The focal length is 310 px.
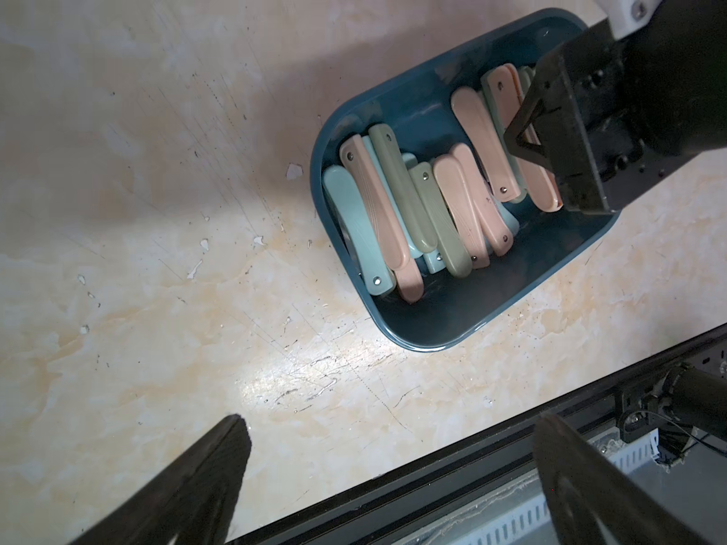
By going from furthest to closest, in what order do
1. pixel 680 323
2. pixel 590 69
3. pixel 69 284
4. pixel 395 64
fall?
pixel 680 323
pixel 395 64
pixel 69 284
pixel 590 69

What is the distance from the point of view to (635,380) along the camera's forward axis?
35.1 cm

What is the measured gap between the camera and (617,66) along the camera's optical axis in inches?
4.33

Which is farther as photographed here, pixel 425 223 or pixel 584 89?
pixel 425 223

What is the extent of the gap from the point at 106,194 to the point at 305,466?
0.237 m

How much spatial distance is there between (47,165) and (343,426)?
263 mm

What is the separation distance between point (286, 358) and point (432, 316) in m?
0.119

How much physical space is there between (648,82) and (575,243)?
15.0cm

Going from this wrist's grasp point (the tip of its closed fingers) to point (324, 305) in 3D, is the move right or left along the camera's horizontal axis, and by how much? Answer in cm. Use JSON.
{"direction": "left", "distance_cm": 3.8}

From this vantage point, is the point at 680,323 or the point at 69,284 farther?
the point at 680,323

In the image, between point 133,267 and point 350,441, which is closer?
point 133,267

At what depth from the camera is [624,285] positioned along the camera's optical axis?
33.7 centimetres

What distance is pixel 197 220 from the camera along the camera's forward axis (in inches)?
8.68

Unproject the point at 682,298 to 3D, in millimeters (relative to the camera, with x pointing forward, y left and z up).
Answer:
(367, -416, -31)

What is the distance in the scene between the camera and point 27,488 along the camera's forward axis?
0.713 ft

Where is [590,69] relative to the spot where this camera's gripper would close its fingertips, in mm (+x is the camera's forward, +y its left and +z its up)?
(12, -80, 121)

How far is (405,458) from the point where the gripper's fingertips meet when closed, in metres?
0.225

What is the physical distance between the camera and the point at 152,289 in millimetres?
220

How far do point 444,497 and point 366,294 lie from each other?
0.240 meters

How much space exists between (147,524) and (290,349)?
0.181m

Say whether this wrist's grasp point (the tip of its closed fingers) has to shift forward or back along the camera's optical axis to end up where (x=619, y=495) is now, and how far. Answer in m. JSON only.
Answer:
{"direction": "back", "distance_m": 0.037}

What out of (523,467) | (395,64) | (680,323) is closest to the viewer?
(395,64)

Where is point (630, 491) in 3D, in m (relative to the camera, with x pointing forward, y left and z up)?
(0.060, -0.055, -0.042)

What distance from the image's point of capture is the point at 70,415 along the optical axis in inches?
8.58

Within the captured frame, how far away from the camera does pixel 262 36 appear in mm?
215

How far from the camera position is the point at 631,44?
4.20 inches

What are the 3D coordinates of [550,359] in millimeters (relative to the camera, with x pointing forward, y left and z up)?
(320, -204, -89)
